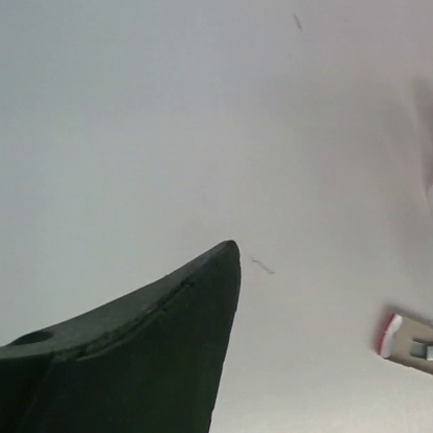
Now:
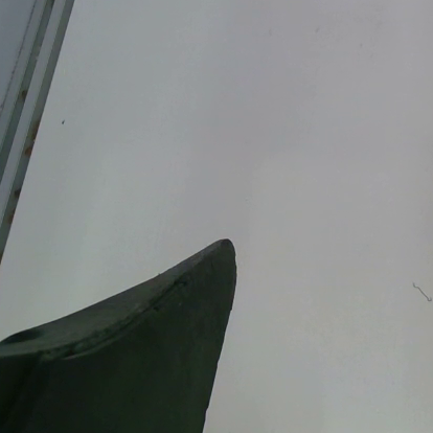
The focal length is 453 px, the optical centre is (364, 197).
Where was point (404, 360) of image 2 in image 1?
[251, 343]
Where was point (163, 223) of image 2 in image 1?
out of view
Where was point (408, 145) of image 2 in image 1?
[231, 101]
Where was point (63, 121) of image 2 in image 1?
out of view
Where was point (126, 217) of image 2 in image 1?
out of view
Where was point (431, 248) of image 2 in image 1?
[269, 217]
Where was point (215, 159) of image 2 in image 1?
out of view
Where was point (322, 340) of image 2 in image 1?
hidden
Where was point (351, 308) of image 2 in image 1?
hidden
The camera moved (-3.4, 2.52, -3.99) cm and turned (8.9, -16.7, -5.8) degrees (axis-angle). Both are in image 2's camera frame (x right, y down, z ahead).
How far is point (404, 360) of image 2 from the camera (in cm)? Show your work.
Same point in image 1: (251, 343)
Lens distortion: small
Corrected for the turn = (251, 343) rotated by (-8.9, 16.7, 5.8) degrees = (364, 413)
Shift in y = 413 - 360 = 53 px
Pixels from centre = 413 - 197 = 216 px
Depth = (focal length * move down - pixels from centre * move ahead) / shift = (453 * 2.52 - 216 * (-3.99)) / 53 = (1141.56 - (-861.84)) / 53 = 2003.4 / 53 = 37.8 cm
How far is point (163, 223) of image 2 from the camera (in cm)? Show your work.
Same point in image 1: out of view, so can't triangulate
Estimated depth ~ 38.8 cm
